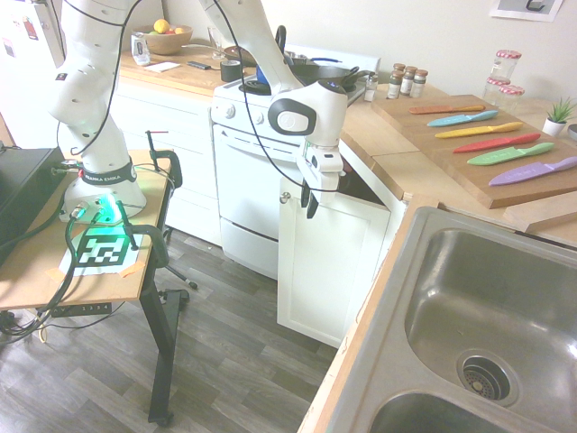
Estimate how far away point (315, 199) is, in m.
0.915
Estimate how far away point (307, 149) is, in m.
0.844
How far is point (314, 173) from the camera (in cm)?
88.0
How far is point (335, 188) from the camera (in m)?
0.837
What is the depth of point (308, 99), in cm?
77.3
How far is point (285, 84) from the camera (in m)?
0.850
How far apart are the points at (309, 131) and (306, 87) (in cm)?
9.4
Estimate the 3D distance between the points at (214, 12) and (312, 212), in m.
0.510
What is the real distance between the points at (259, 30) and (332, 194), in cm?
38.2
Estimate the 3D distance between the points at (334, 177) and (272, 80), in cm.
27.8
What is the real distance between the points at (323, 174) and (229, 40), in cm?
34.2
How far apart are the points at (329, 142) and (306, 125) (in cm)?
7.4
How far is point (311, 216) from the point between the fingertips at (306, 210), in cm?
3.1
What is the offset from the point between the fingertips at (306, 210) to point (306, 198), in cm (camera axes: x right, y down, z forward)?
-0.2, -3.3, 0.2
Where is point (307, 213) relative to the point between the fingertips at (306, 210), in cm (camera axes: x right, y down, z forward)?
0.1, 0.8, -3.6
